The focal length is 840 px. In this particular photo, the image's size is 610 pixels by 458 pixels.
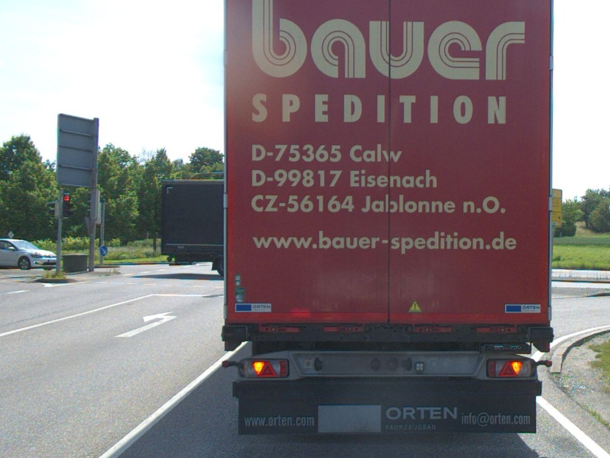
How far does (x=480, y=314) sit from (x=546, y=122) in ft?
4.91

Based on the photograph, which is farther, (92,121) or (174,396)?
(92,121)

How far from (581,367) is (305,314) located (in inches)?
235

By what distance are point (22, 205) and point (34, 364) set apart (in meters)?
66.5

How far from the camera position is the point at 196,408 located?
8.02m

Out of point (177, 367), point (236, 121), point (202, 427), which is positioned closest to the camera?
point (236, 121)

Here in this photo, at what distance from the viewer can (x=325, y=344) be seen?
694 centimetres

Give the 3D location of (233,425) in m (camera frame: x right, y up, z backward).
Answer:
(-0.59, -1.54, -6.98)

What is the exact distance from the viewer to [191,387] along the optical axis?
918 cm

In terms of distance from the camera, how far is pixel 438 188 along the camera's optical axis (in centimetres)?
647

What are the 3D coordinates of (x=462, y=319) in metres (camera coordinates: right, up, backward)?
(1.21, -0.67, -6.39)

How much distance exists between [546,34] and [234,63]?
2.41 metres

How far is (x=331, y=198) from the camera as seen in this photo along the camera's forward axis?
648cm

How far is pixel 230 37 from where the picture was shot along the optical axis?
21.3 ft

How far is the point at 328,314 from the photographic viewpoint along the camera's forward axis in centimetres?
644

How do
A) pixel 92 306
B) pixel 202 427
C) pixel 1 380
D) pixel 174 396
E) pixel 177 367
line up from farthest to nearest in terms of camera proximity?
pixel 92 306
pixel 177 367
pixel 1 380
pixel 174 396
pixel 202 427

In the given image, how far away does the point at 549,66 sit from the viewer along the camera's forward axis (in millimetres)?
6343

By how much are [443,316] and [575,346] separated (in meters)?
7.13

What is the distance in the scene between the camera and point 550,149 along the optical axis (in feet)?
20.9

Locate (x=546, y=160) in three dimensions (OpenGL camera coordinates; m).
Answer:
(1.87, 0.51, -6.37)

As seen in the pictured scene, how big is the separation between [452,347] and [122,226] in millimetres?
70364

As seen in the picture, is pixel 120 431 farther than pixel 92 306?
No

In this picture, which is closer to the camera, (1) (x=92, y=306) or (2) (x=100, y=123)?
(1) (x=92, y=306)
